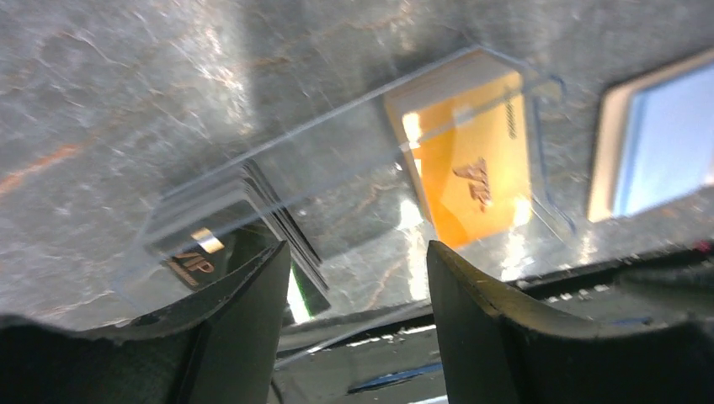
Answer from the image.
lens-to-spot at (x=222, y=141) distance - 7.4 inches
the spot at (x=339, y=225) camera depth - 9.1 inches
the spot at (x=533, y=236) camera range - 10.5 inches
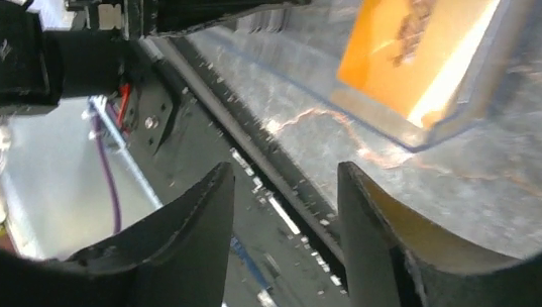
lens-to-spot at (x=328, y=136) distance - 10.4 inches
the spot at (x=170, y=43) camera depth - 14.4 inches
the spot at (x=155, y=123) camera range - 15.1 inches
